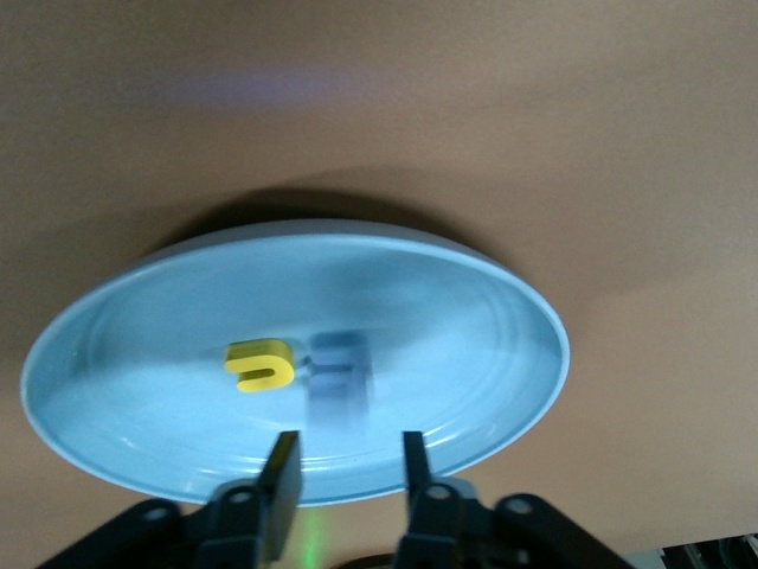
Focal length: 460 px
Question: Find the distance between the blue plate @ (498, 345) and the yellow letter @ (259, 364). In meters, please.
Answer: 0.096 meters

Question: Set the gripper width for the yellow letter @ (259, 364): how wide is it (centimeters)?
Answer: 2.5 centimeters

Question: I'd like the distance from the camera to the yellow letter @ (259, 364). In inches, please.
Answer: 6.7 inches

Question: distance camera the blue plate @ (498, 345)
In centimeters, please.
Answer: 19.1 centimeters

